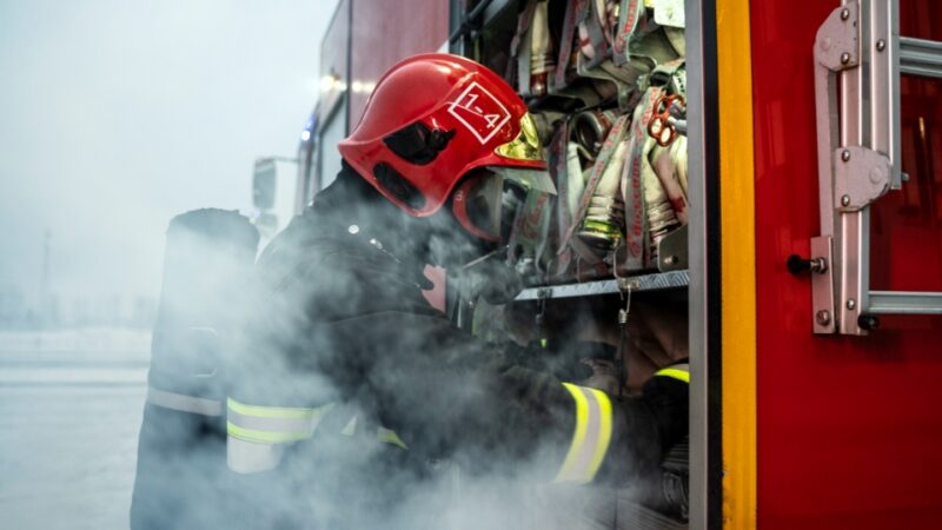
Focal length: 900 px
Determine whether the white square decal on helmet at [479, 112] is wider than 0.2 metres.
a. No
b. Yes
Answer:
a. No
